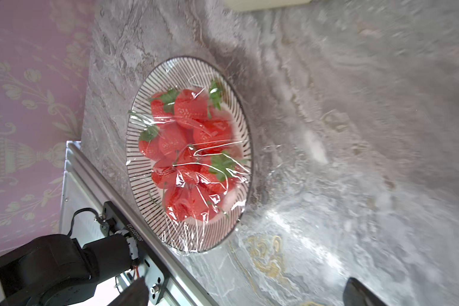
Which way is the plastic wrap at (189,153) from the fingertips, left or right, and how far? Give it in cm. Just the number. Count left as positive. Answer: +5.9
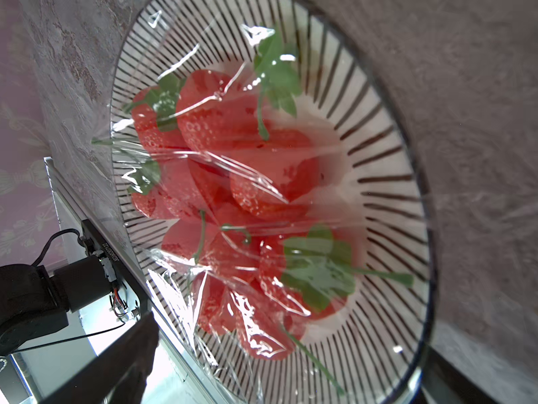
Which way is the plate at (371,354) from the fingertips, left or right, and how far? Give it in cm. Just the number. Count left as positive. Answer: -5.0
